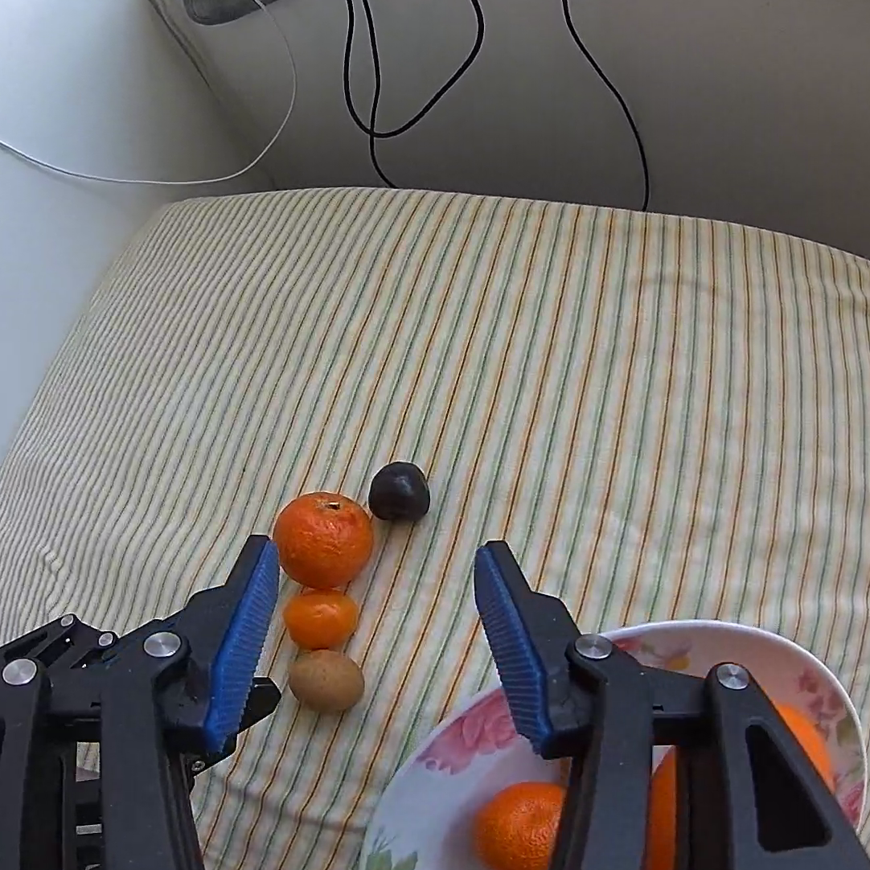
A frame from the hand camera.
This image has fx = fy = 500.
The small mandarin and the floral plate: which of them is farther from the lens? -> Comparing the small mandarin with the floral plate, the object at greater depth is the small mandarin.
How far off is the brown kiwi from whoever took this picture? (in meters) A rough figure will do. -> Looking through the camera, the brown kiwi is about 0.16 m away.
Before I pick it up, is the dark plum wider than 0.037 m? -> No
